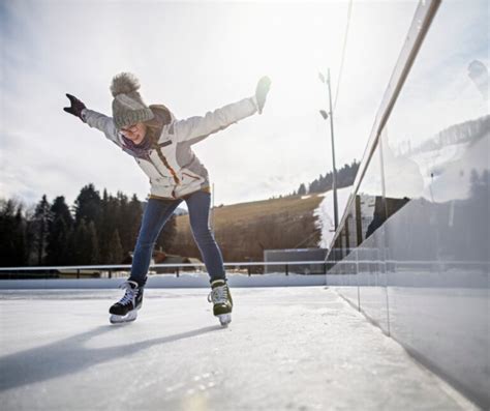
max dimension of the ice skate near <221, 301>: 0.27 m
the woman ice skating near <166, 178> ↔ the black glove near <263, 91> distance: 0.78 m
